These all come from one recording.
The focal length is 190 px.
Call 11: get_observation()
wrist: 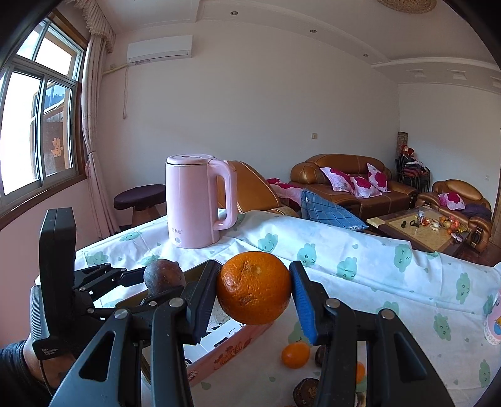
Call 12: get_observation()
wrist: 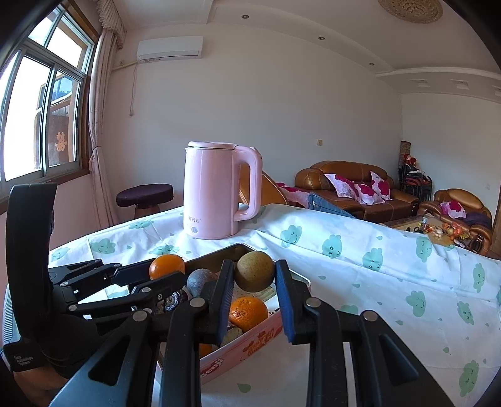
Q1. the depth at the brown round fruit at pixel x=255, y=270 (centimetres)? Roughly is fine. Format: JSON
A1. {"estimate_cm": 11}

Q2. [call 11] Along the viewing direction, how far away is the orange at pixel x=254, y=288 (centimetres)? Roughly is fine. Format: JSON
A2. {"estimate_cm": 9}

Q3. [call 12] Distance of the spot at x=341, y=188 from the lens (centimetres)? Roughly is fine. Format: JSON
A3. {"estimate_cm": 207}

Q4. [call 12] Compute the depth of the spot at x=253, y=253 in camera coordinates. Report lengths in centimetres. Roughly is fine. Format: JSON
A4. {"estimate_cm": 12}

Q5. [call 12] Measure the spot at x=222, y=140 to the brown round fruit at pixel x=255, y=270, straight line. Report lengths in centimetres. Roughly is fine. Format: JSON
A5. {"estimate_cm": 226}

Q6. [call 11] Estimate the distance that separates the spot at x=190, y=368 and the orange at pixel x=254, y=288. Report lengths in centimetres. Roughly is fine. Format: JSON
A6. {"estimate_cm": 15}

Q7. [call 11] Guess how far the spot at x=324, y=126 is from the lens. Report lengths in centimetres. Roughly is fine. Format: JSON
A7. {"estimate_cm": 251}

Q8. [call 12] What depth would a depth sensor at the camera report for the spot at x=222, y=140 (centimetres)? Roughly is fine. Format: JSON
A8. {"estimate_cm": 215}

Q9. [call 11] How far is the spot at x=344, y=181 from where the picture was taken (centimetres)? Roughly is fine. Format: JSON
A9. {"estimate_cm": 206}

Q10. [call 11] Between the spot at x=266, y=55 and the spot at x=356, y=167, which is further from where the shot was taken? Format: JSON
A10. {"estimate": "spot at x=356, y=167"}

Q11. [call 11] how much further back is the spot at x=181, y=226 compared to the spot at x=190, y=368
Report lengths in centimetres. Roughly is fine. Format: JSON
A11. {"estimate_cm": 29}

